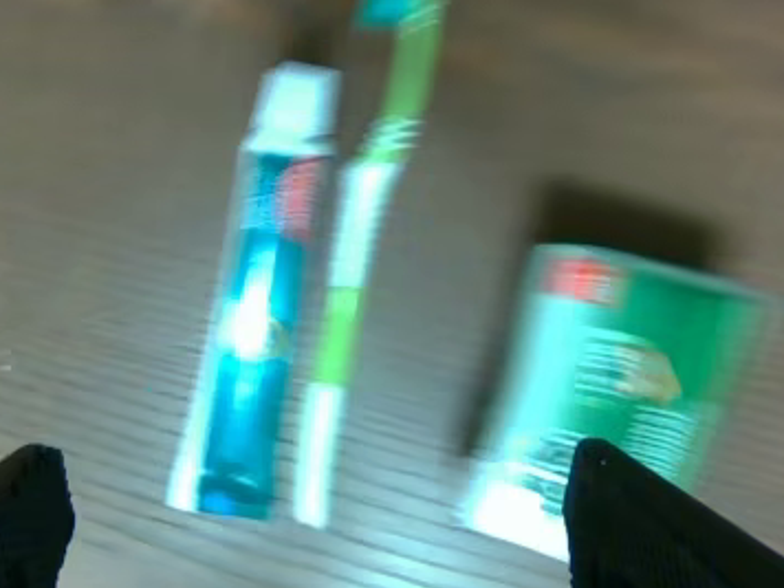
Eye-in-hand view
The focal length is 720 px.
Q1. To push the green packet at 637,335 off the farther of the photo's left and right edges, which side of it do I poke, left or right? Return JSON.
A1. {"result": "right"}

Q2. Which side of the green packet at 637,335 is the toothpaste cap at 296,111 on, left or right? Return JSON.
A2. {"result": "left"}

